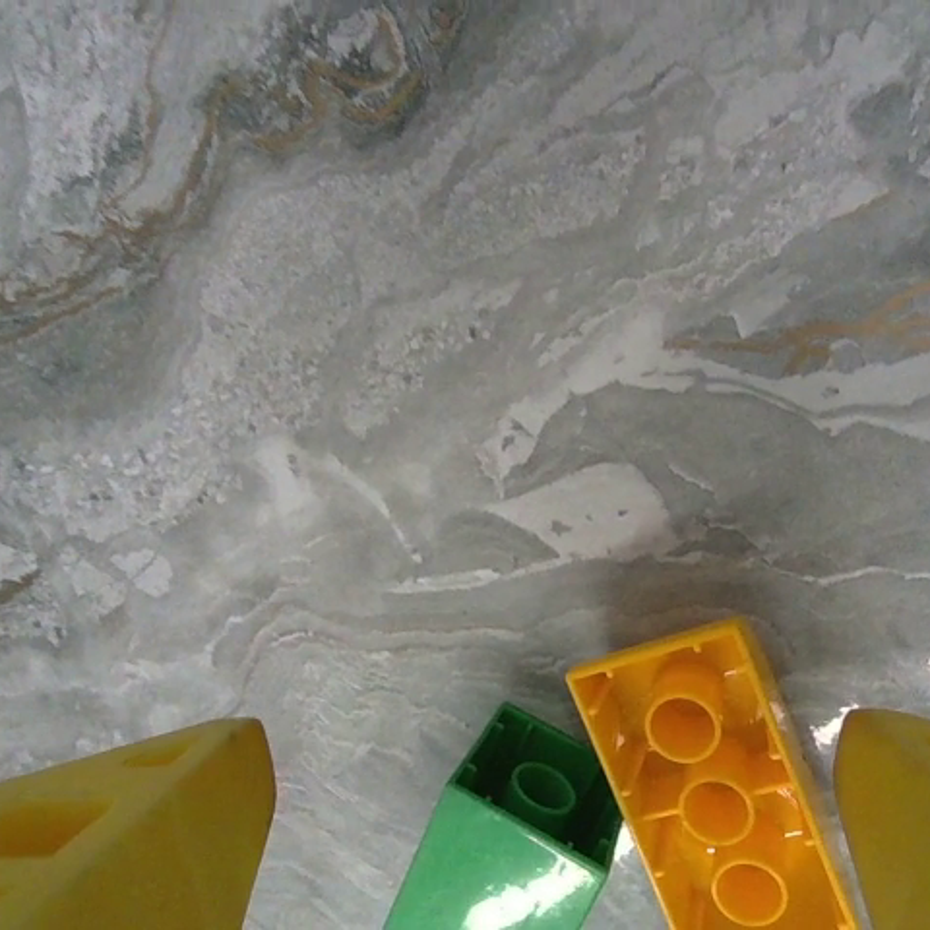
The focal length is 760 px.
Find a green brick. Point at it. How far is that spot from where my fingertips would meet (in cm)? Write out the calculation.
Where the fingertips would meet: at (555, 752), depth: about 9.3 cm
Green brick: at (516, 847), depth: about 13.1 cm
Ahead = object depth - fingertip depth = 13.1 - 9.3 = 3.8 cm
Right of the fingertips: about -0.6 cm
Down from the fingertips: about 3.1 cm
Straight-line distance = sqrt(ahead^2 + right^2 + down^2) = sqrt(3.8^2 + (-0.6)^2 + 3.1^2) = 4.9 cm
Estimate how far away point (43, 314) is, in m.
0.177
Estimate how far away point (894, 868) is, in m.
0.080
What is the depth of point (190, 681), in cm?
18.2
